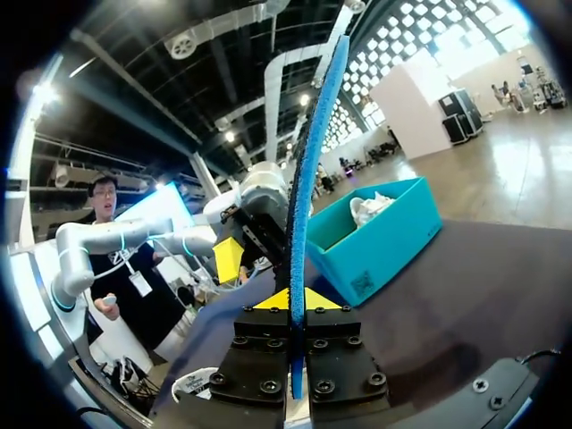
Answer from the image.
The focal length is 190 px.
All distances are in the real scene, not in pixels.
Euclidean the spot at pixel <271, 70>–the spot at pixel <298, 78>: 1.3 meters
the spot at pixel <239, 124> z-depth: 6.2 meters
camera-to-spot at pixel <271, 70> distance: 4.3 meters
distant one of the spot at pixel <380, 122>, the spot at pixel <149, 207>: the spot at pixel <380, 122>
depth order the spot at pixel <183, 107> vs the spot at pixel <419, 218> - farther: the spot at pixel <183, 107>
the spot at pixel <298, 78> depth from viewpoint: 5.2 meters
